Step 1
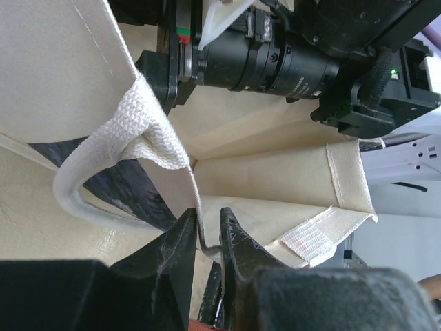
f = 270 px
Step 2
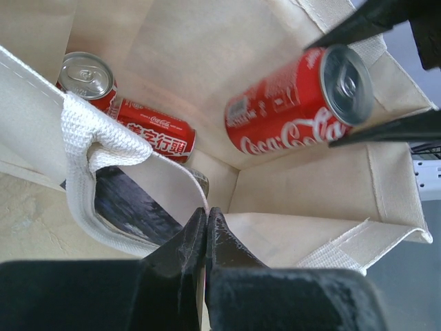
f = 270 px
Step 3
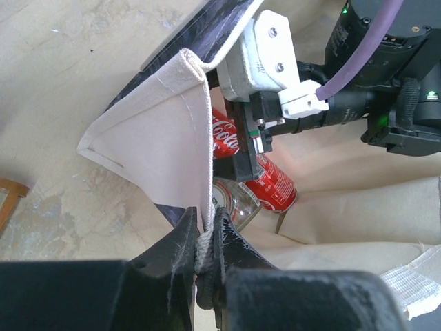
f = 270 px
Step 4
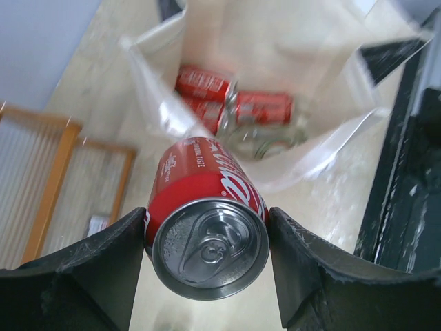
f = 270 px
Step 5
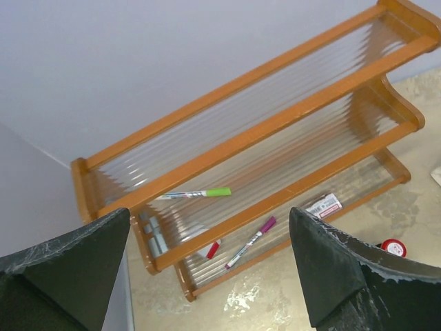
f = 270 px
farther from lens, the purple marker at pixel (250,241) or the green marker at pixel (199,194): purple marker
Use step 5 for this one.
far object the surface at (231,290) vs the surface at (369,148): surface at (231,290)
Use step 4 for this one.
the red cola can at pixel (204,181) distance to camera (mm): 121
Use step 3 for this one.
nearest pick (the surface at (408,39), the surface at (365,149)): surface at (408,39)
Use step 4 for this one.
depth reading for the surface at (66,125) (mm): 391
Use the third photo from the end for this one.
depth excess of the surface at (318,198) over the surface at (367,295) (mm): 375
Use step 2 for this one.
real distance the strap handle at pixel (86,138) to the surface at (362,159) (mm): 243
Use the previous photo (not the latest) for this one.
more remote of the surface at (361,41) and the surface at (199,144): surface at (361,41)
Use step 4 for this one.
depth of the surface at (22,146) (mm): 507
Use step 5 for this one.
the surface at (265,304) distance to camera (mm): 502
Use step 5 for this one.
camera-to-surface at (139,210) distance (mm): 467
